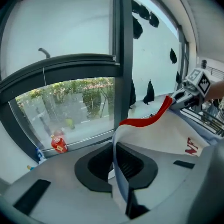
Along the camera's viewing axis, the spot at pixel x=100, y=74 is 0.36 meters out.
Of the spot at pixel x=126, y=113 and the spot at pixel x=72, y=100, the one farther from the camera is the spot at pixel x=126, y=113.
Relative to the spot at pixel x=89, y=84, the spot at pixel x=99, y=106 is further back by 0.12 meters.
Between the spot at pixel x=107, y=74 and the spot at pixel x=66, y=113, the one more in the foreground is the spot at pixel x=107, y=74.
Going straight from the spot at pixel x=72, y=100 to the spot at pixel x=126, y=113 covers 0.42 meters.
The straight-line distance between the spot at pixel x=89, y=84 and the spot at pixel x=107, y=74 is 0.13 meters.
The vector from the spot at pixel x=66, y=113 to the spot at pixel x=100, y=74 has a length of 0.36 meters.
